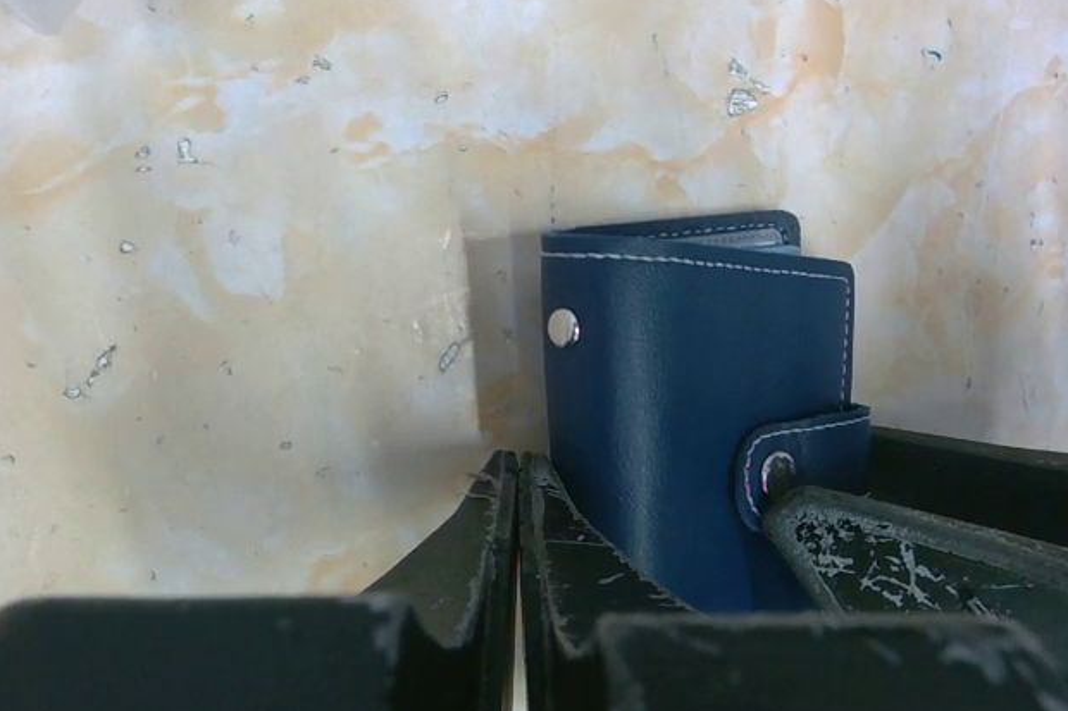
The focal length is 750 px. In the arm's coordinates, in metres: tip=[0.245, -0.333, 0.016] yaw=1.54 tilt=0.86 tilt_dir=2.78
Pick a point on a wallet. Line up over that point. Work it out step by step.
Wallet: pixel (707, 417)
Going straight down, the gripper lands at: (509, 466)
Gap right in the picture ≈ 0.032 m
Gap up in the picture ≈ 0.012 m
Picture right, in the arm's axes = (cos(yaw), sin(yaw)) = (cos(1.54), sin(1.54)) = (0.031, 1.000)
Picture up, in the arm's axes = (-sin(yaw), cos(yaw)) = (-1.000, 0.031)
Move = gap right × picture right + gap up × picture up = 0.032 × (0.031, 1.000) + 0.012 × (-1.000, 0.031) = (-0.011, 0.032) m
Target = tip + move = (0.245, -0.333) + (-0.011, 0.032) = (0.234, -0.301) m
Distance to move = √((-0.011)² + 0.032²) = 0.034 m
Lined up to begin with (within 0.02 m)? 0.034 ≥ 0.02, so no
